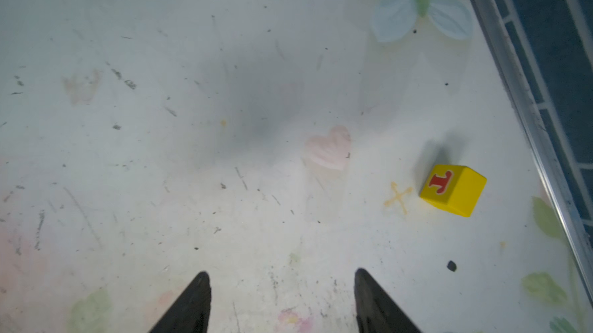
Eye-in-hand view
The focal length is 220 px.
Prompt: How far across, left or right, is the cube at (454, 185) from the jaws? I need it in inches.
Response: right: 4.9 in

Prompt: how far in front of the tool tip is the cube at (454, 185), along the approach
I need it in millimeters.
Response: 69 mm

